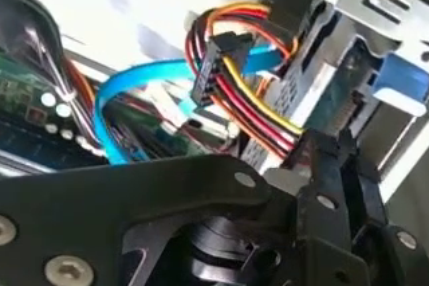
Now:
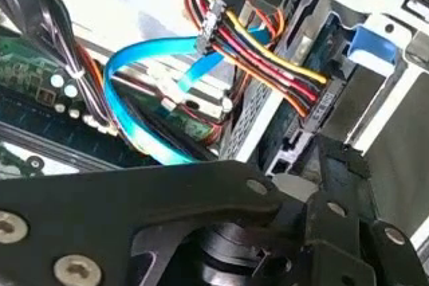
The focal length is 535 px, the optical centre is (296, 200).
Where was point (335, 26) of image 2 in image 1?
[360, 50]
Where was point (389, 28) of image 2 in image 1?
[426, 57]
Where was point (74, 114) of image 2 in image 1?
[67, 135]
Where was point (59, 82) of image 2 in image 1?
[51, 101]
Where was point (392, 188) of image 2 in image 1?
[412, 218]
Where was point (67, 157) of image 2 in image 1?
hidden
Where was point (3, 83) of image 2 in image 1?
out of view
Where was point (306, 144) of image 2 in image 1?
hidden
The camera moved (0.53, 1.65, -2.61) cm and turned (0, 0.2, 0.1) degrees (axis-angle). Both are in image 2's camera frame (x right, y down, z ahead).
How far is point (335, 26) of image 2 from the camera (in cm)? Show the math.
Match in image 1: (360, 50)
Lens distortion: small
Corrected for the turn = (360, 50) rotated by (0, -0.2, -0.1) degrees = (358, 50)
Shift in y = 50 - 26 = 24 px
Pixels from centre = 50 - 200 = -150 px
Depth = (focal length * move down - pixels from centre * move ahead) / shift = (535 * 1.65 - (-150) * (-2.61)) / 24 = (882.75 - 391.5) / 24 = 491.25 / 24 = 20.5 cm
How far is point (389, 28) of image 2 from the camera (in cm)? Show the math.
Match in image 1: (426, 57)
Lens distortion: small
Corrected for the turn = (426, 57) rotated by (0, -0.2, -0.1) degrees = (424, 57)
Shift in x = 424 - 389 = 35 px
Pixels from centre = 424 - 296 = 128 px
Depth = (focal length * move right - pixels from centre * move ahead) / shift = (535 * 0.53 - 128 * (-2.61)) / 35 = (283.55 - (-334.08)) / 35 = 617.63 / 35 = 17.6 cm
